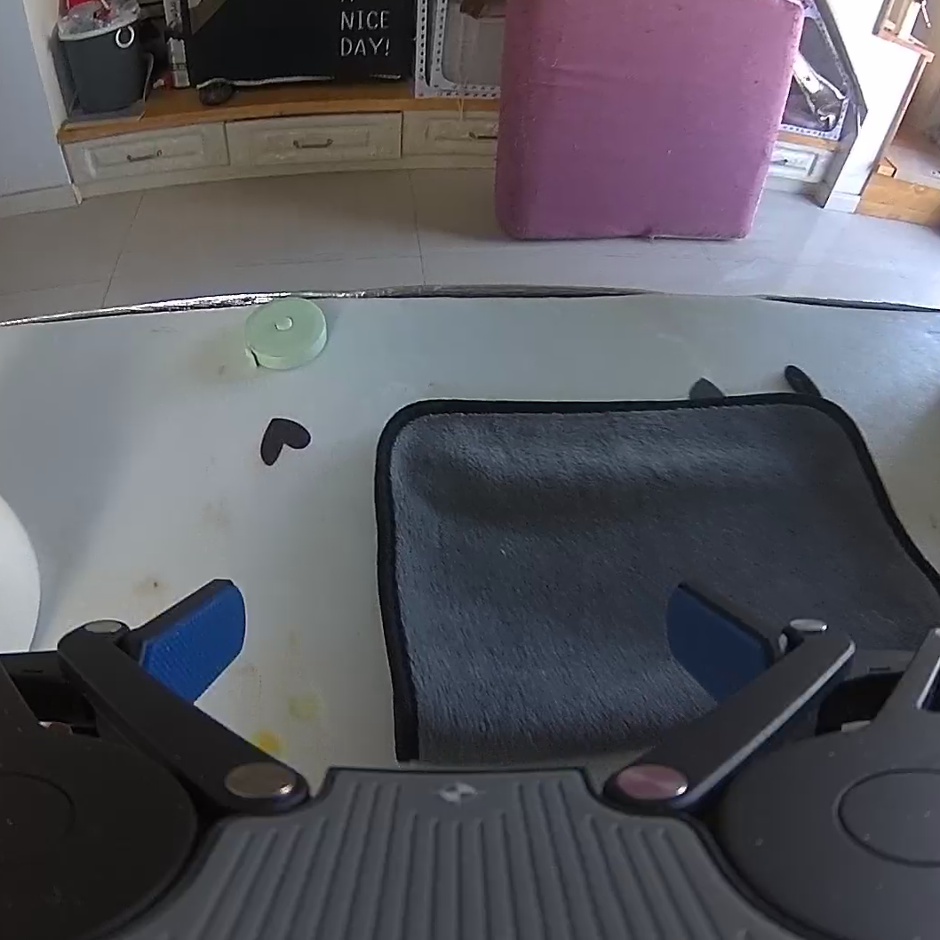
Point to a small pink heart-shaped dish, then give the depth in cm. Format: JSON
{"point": null, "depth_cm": null}
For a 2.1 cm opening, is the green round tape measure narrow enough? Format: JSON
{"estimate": false}
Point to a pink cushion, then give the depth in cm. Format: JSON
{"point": [645, 97], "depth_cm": 139}
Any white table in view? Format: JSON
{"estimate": true}
